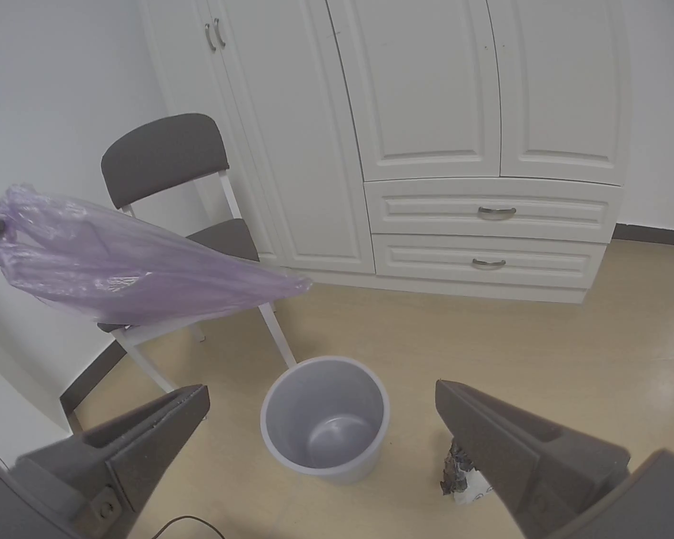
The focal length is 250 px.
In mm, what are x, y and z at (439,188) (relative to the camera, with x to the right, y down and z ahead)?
(299, -231, 671)

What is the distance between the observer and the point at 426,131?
0.60 metres

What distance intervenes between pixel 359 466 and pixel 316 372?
21.3 cm

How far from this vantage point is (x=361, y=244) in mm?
896

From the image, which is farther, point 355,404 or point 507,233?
point 507,233

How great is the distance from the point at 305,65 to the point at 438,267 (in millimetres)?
772

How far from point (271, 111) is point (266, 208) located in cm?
37.9

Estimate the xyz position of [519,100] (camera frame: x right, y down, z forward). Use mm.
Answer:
(463, -414, 458)

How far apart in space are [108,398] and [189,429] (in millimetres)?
1163

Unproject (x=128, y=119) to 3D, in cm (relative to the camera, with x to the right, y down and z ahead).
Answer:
(-93.9, -68.5, 77.8)

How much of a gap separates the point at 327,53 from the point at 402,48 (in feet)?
0.67

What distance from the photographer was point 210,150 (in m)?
0.63

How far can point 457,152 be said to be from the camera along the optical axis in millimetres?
600

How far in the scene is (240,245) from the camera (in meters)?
0.55

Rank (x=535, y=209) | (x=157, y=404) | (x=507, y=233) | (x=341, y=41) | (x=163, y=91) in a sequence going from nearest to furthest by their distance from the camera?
(x=157, y=404), (x=341, y=41), (x=535, y=209), (x=507, y=233), (x=163, y=91)

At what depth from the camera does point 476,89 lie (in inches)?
19.09

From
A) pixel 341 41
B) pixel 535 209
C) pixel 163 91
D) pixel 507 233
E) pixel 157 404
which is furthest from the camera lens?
pixel 163 91

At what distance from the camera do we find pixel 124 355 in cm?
87.9

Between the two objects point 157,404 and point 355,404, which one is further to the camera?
point 355,404

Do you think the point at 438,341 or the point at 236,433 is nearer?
the point at 236,433

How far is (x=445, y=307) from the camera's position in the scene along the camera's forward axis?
851mm

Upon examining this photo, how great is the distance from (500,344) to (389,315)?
0.38 m

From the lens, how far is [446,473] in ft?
1.24
